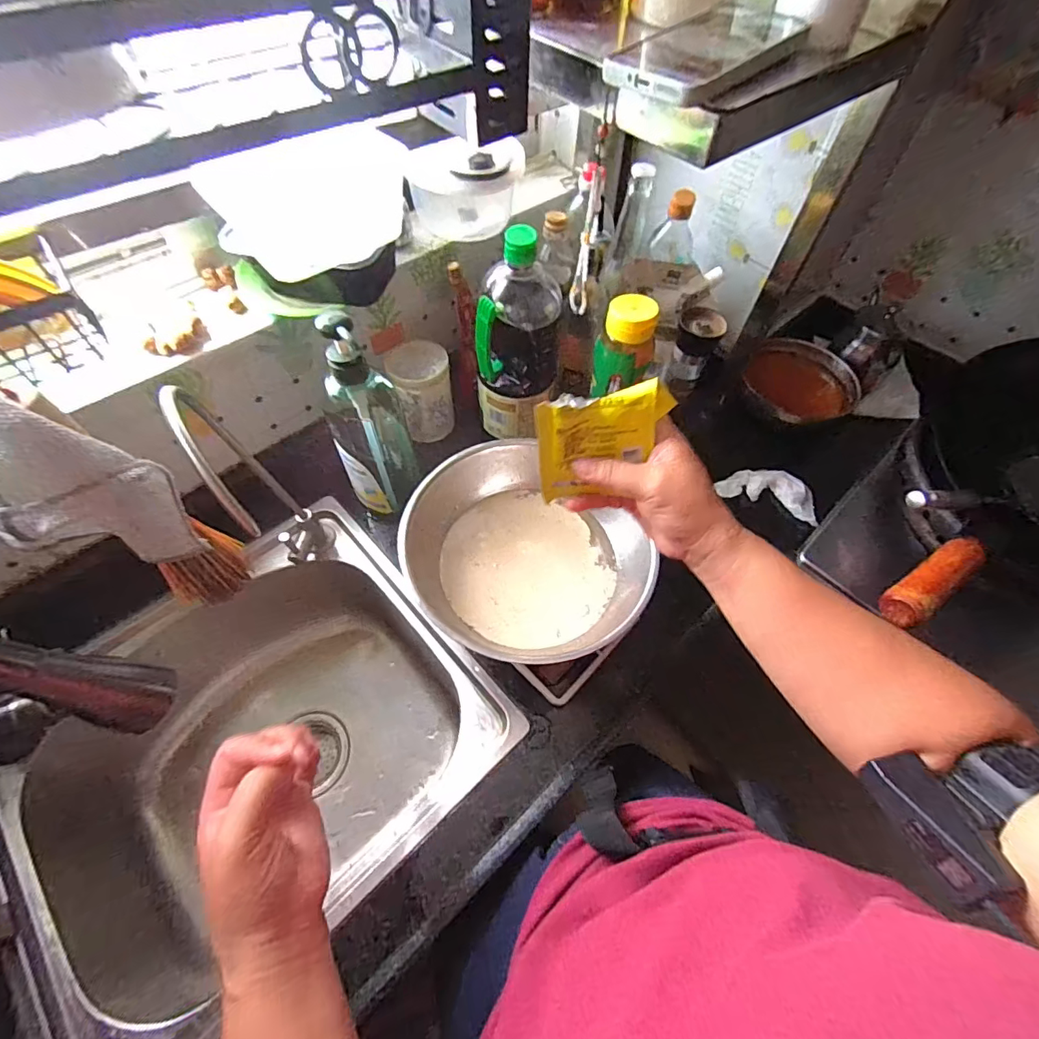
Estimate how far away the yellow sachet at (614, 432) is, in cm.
34.8
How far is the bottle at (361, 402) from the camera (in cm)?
54.8
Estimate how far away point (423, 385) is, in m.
0.667
